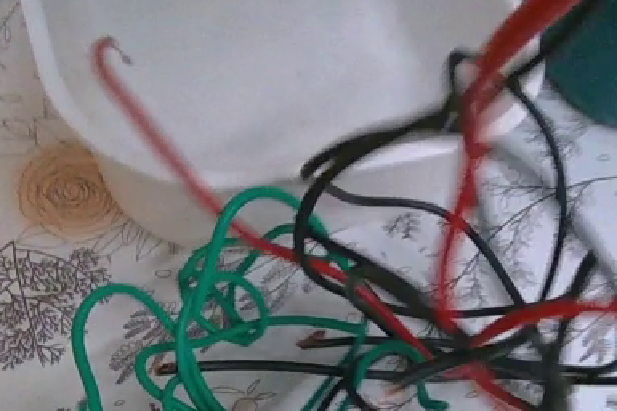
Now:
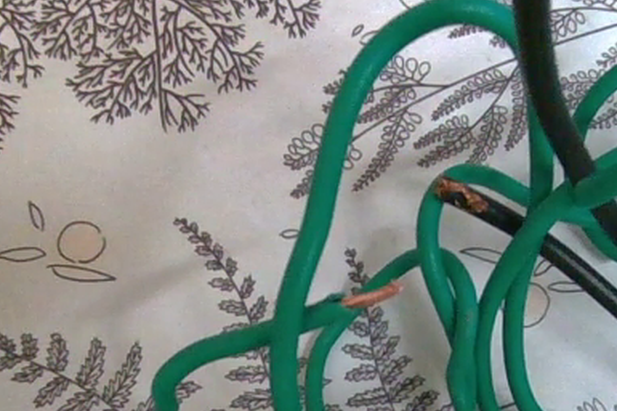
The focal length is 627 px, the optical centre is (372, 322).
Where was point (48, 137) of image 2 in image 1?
out of view
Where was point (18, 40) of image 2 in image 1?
out of view
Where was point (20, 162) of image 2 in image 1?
out of view
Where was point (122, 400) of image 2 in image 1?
out of view
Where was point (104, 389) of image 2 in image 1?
out of view
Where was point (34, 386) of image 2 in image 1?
out of view
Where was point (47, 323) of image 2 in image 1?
out of view
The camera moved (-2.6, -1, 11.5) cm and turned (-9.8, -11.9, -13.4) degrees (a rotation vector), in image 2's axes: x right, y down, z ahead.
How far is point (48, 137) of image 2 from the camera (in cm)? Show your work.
Match in image 1: out of view, so can't triangulate
Estimated depth: about 10.2 cm
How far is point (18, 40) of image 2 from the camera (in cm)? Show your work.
Match in image 1: out of view, so can't triangulate
Estimated depth: about 10.5 cm
